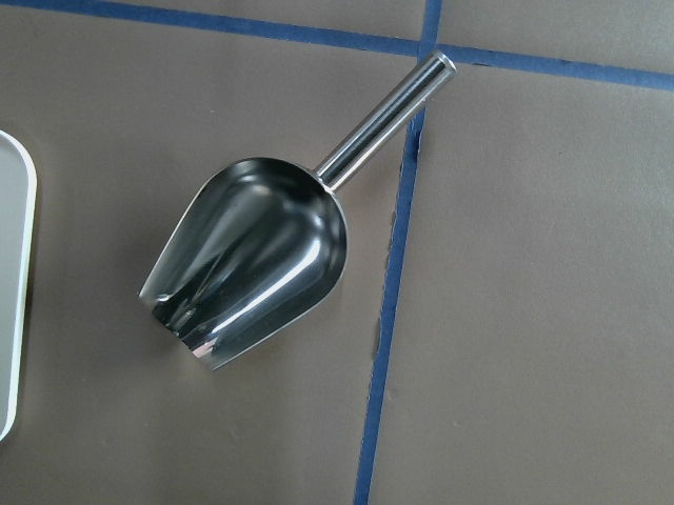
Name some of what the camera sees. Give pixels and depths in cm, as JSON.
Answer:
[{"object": "metal scoop", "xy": [252, 253], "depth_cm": 29.7}]

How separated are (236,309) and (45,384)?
0.151m

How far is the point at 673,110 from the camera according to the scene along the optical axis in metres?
0.314

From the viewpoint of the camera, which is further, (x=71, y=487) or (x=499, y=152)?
(x=71, y=487)

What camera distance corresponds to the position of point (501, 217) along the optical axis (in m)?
0.321

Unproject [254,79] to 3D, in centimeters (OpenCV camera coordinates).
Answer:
(-5.4, -11.2, 31.7)

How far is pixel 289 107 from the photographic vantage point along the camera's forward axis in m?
0.319

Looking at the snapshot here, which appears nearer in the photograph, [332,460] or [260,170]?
[260,170]

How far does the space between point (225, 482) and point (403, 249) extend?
0.204 m

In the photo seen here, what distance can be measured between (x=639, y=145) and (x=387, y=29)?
181 millimetres

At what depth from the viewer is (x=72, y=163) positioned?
324 mm

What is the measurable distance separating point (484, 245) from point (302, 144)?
0.453 feet

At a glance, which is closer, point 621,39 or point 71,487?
point 621,39

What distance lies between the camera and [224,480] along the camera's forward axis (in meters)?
0.339

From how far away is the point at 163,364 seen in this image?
33.4 centimetres

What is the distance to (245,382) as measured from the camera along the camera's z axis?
1.094 ft

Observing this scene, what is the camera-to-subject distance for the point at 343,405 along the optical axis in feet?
1.095

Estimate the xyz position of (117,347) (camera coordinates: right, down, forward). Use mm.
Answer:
(-151, 67, 333)
